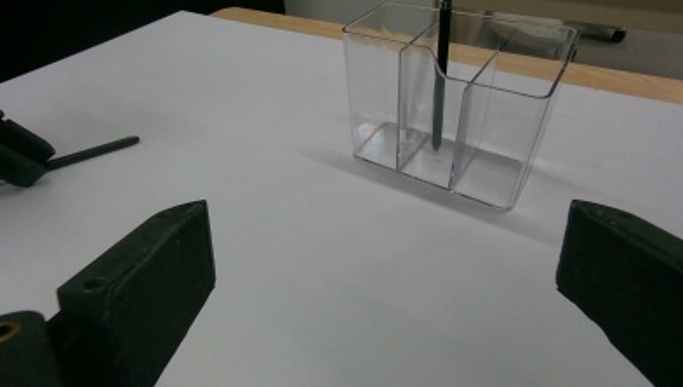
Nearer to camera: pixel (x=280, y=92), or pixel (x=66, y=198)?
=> Pixel (x=66, y=198) is closer.
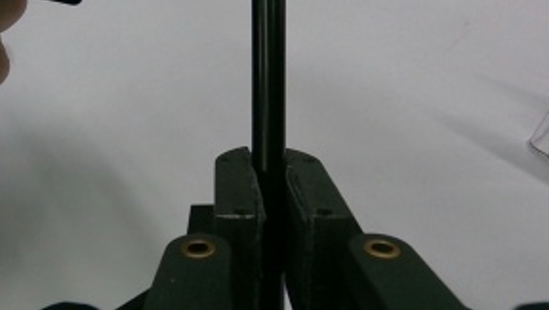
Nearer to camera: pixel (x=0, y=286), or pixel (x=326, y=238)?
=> Pixel (x=326, y=238) is closer.
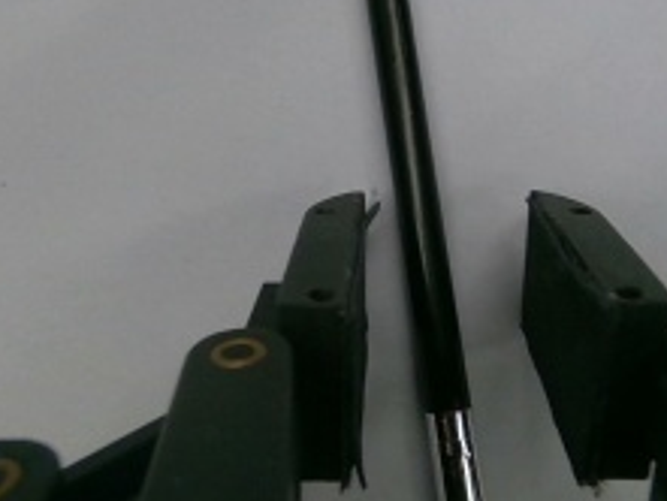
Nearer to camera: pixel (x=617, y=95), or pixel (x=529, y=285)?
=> Pixel (x=529, y=285) is closer.
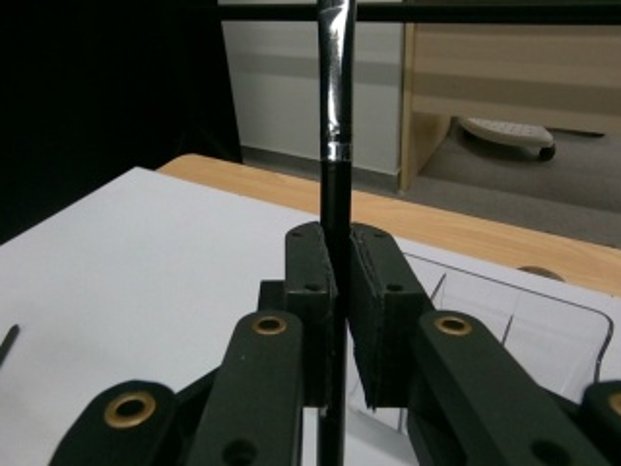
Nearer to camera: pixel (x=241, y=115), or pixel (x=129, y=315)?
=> Pixel (x=129, y=315) is closer.
